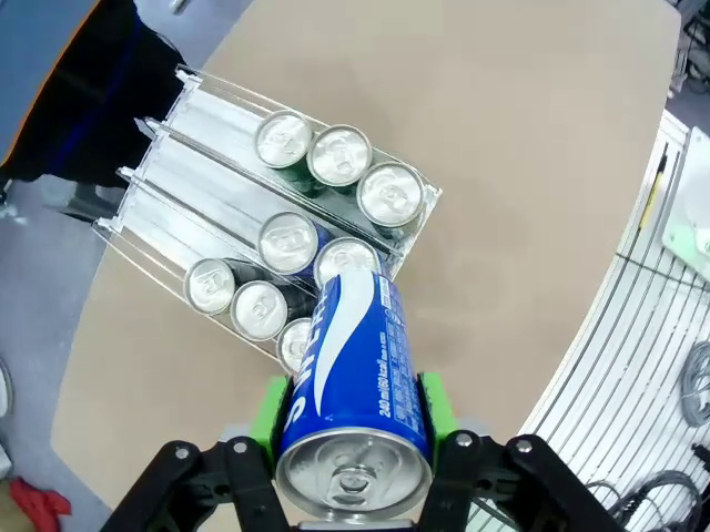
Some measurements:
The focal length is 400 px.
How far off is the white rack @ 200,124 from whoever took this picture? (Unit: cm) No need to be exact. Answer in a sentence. The depth is 48 cm.
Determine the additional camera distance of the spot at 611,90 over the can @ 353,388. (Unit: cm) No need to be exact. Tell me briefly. 29 cm.
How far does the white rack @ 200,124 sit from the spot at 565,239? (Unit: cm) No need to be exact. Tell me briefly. Roughly 48 cm.
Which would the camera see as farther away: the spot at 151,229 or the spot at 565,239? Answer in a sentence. The spot at 151,229 is the more distant one.
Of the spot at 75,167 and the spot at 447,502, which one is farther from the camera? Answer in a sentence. I think the spot at 75,167.
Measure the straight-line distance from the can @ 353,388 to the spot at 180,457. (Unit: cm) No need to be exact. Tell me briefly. Just about 6 cm.
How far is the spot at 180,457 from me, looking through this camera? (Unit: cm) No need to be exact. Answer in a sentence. That's 9 cm.
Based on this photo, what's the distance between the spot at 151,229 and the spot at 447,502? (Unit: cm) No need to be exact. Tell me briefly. Close to 51 cm.
